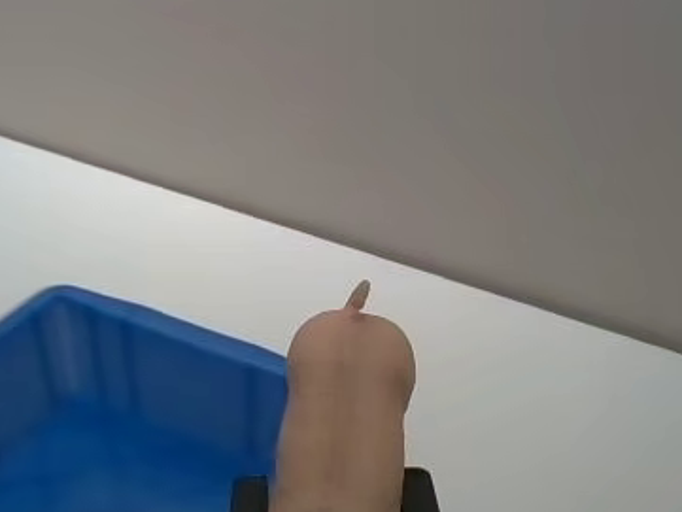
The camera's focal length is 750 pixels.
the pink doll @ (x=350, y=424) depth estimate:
16 cm
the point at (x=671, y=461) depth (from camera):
41 cm
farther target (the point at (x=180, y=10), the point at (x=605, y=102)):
the point at (x=180, y=10)
